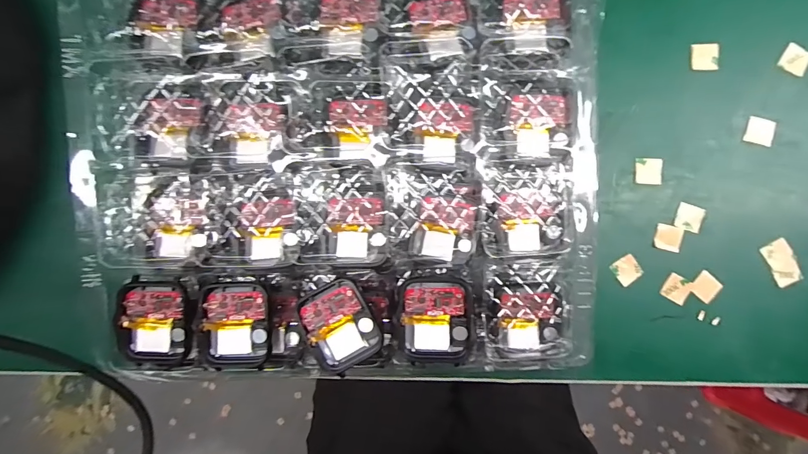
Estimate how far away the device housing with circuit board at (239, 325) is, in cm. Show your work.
Edge pixels: (234, 282), (234, 366)
Real size ≈ 4.5 cm
Apparent size = 366 − 282 = 84 px
Focal length ≈ 380 px
Depth = focal length × real size / apparent size = 380 × 4.5 / 84 = 20.4 cm
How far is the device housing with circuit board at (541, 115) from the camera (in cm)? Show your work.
Edge pixels: (539, 82), (538, 158)
Real size ≈ 4.1 cm
Apparent size = √((539 − 538)² + (158 − 82)²) = 76 px
Depth = focal length × real size / apparent size = 380 × 4.1 / 76 = 20.5 cm
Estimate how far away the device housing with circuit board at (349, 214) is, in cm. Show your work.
Edge pixels: (349, 166), (349, 263)
Real size ≈ 5.1 cm
Apparent size = 263 − 166 = 97 px
Depth = focal length × real size / apparent size = 380 × 5.1 / 97 = 20.0 cm
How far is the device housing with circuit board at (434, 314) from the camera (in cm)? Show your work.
Edge pixels: (437, 276), (436, 361)
Real size ≈ 4.5 cm
Apparent size = √((437 − 436)² + (361 − 276)²) = 85 px
Depth = focal length × real size / apparent size = 380 × 4.5 / 85 = 20.1 cm
